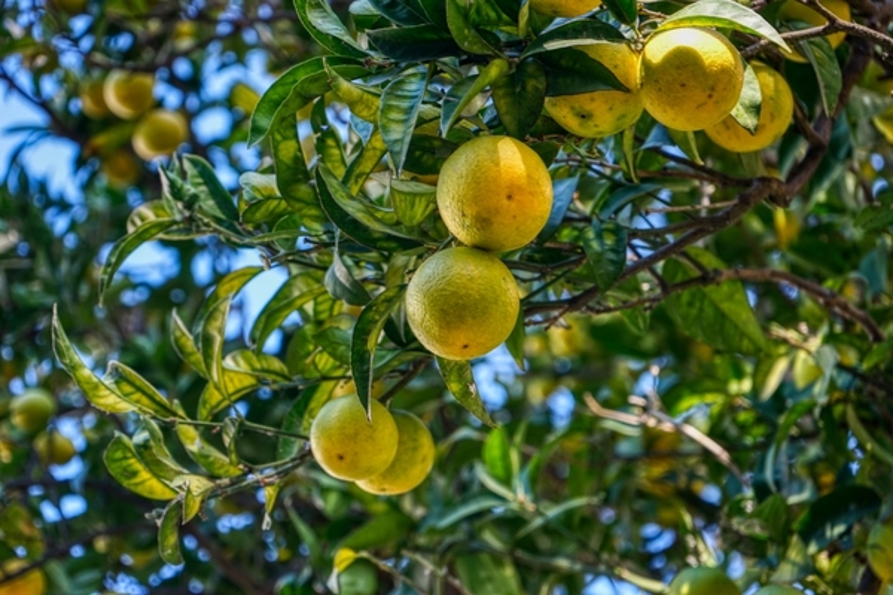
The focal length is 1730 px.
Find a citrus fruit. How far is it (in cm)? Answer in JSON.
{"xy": [462, 304], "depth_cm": 107.9}
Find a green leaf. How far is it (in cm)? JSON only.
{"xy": [371, 341], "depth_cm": 116.0}
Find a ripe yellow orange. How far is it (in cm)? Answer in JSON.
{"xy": [494, 194], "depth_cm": 106.7}
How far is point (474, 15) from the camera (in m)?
1.13
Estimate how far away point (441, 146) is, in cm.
116.5
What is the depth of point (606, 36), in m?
1.10
